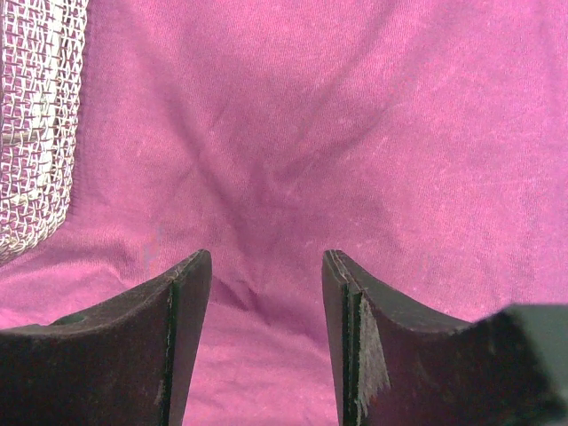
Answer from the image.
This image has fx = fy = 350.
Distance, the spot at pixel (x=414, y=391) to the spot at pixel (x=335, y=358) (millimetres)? Looks like 63 millimetres.
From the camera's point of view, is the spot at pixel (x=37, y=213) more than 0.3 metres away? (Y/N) N
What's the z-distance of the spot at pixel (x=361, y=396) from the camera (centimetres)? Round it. The camera is 8 centimetres from the spot at pixel (x=361, y=396).
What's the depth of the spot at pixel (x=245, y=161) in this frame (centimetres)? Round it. About 19 centimetres from the camera.
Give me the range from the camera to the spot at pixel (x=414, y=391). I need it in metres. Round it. Depth: 0.06 metres.
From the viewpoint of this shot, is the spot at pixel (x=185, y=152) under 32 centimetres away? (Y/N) Y
